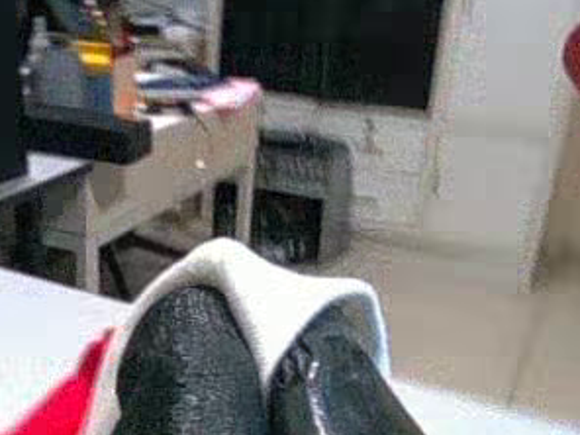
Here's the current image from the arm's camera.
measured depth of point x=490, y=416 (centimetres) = 55.2
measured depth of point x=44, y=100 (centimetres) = 108.4
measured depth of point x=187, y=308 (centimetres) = 8.0
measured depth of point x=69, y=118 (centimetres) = 101.8
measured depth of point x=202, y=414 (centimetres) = 6.4
